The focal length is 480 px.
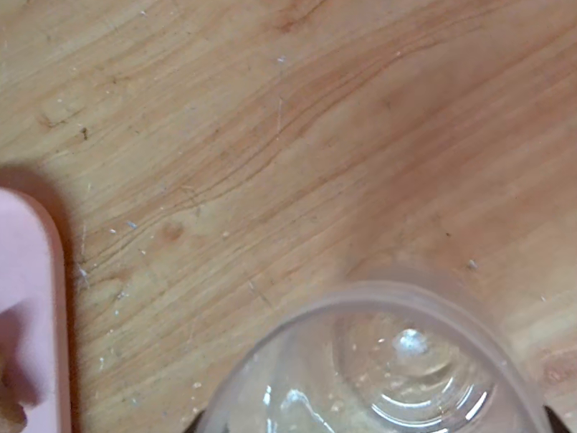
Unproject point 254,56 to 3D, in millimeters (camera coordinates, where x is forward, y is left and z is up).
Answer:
(206, 13, 64)

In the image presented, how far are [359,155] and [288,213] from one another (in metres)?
0.036

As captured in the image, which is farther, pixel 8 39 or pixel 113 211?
pixel 8 39

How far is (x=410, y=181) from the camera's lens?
0.180m

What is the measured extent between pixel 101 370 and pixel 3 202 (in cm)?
8.3

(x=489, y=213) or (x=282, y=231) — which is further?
(x=282, y=231)

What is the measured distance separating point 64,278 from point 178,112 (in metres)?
0.085

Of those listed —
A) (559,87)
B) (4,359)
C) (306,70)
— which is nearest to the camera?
(559,87)

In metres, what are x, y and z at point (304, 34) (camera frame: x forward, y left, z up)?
(0.197, -0.008, 0.071)

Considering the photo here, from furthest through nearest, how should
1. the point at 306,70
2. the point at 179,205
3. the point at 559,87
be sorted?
the point at 179,205 → the point at 306,70 → the point at 559,87

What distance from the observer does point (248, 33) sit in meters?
0.207

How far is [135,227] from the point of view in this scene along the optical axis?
226 mm

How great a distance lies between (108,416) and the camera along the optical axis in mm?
230

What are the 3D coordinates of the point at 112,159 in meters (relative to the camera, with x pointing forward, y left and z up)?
(0.231, 0.075, 0.025)

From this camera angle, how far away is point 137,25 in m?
0.228

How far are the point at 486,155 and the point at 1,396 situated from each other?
0.216 metres

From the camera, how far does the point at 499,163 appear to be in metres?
0.167

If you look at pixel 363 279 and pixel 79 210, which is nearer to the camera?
pixel 363 279

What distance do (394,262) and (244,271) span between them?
62 millimetres

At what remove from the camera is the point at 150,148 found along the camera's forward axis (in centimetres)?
22.4

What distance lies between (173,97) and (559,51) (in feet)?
0.529

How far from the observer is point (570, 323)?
158 mm

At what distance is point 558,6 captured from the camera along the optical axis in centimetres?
15.9
